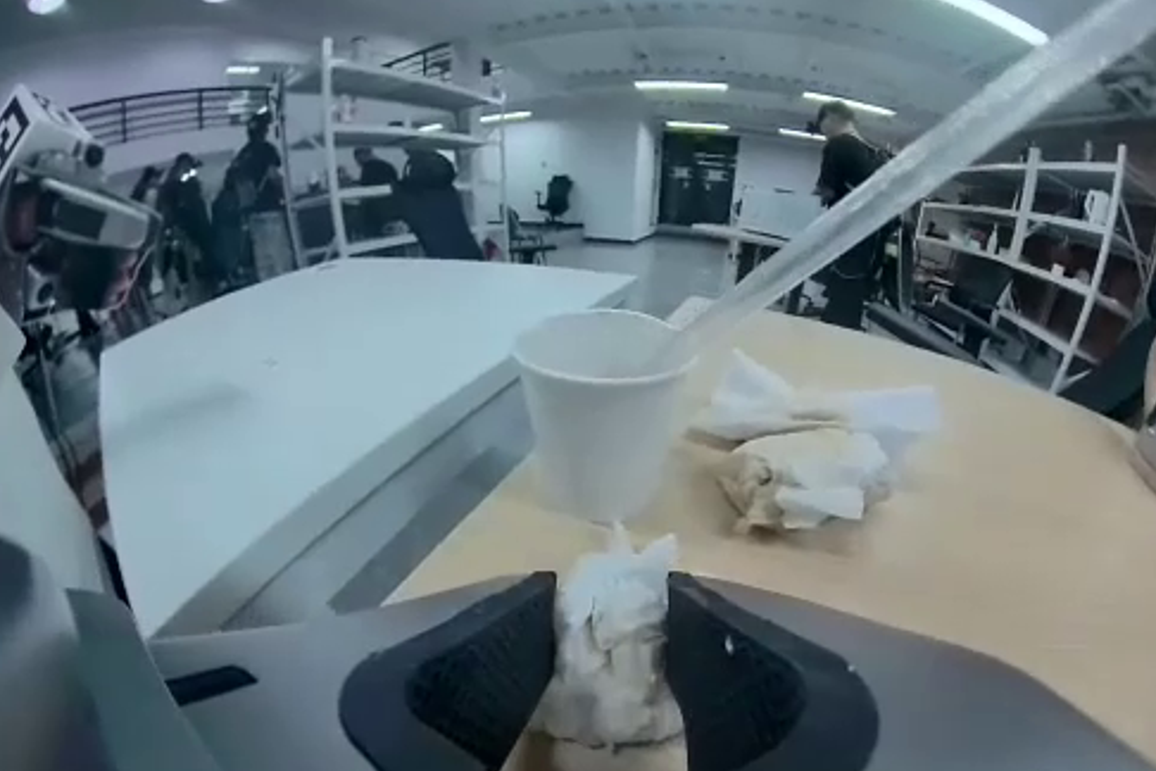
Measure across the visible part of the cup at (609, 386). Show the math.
Actual span ≈ 9.1 cm
Opposite edges: (594, 309), (634, 512)
Span in pixels = √((634 - 594)² + (512 - 309)²) = 207 px
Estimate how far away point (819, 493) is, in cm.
13.3
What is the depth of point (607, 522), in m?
0.15
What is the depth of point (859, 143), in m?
1.32
